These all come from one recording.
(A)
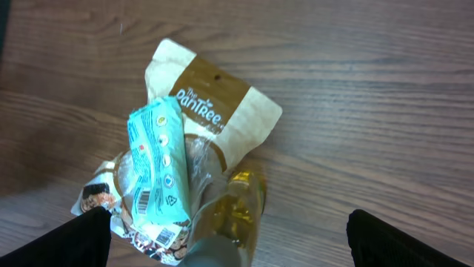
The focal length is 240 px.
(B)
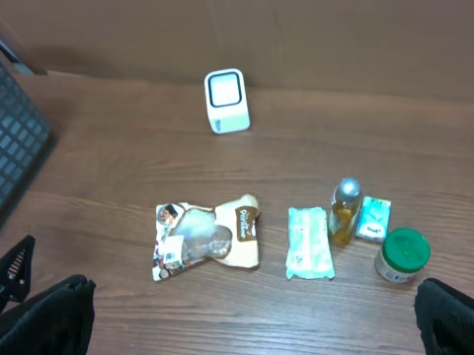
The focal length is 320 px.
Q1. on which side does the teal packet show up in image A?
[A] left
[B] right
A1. A

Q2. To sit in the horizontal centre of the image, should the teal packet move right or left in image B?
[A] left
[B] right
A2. A

